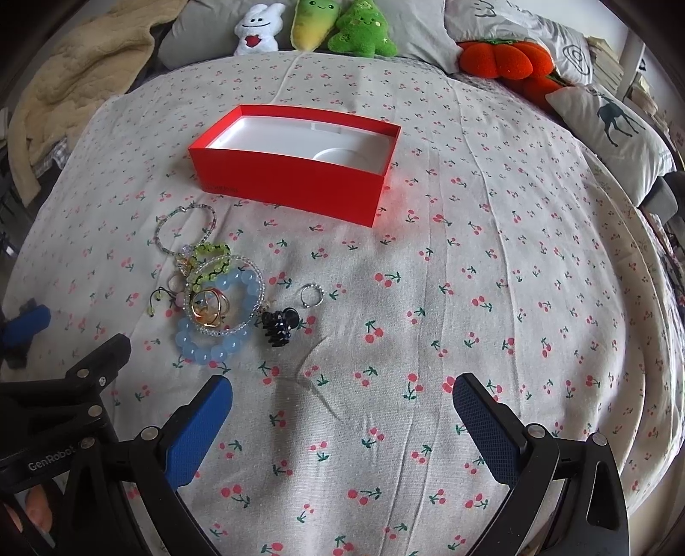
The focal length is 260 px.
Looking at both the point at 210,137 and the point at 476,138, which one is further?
the point at 476,138

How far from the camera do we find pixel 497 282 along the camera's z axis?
0.669 ft

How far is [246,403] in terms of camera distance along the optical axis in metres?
0.147

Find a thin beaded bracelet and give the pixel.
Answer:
(189, 225)

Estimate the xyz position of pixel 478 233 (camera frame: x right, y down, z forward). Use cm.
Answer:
(12.9, -6.5, 22.5)

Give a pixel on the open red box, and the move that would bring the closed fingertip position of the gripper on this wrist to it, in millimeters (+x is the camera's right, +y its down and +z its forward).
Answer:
(291,180), offset (-43, -134, 65)

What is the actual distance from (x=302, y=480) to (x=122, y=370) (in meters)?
0.151

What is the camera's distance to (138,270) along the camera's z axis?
18.2 cm

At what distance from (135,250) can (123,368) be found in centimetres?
11.3

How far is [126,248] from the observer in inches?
7.43

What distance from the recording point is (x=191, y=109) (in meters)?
0.301

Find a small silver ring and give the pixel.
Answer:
(311, 295)

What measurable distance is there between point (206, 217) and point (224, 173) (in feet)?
0.146

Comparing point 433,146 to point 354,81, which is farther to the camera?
point 354,81

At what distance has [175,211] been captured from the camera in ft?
0.687

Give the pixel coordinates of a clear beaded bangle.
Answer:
[253,274]

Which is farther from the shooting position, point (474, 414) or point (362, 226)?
point (362, 226)

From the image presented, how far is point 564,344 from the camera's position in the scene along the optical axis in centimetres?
18.2

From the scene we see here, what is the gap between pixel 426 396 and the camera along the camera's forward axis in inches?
6.01

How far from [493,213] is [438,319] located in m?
0.154

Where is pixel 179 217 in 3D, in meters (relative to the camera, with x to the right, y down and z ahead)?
(-0.158, -0.080, 0.208)

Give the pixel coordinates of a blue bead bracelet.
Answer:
[214,342]

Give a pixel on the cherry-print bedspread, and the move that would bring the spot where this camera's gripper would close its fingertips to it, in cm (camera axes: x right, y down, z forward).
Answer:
[514, 265], offset (16.1, -7.0, 8.3)
